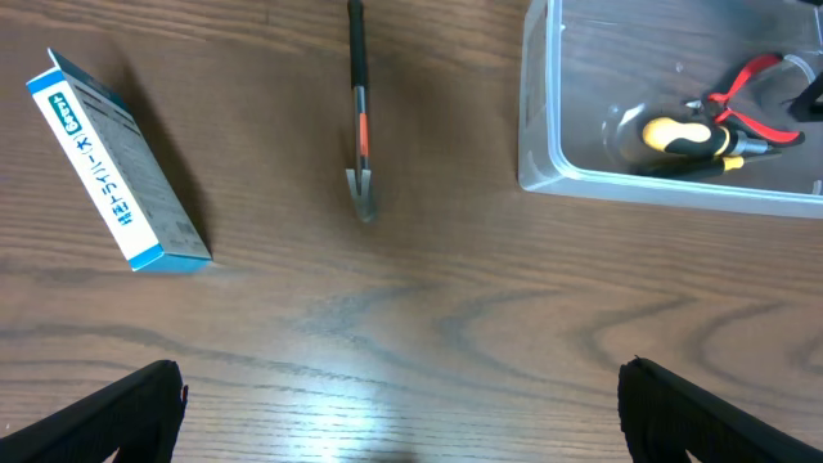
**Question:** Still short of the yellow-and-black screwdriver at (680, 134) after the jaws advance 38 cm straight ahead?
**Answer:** nope

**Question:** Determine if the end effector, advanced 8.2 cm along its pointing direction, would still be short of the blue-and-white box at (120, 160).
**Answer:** yep

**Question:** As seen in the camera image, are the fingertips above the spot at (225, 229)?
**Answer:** nope

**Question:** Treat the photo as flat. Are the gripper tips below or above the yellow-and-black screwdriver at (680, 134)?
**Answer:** below

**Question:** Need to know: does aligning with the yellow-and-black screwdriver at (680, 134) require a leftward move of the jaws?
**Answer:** nope

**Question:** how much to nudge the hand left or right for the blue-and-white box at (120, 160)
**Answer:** 18.4 cm to the left

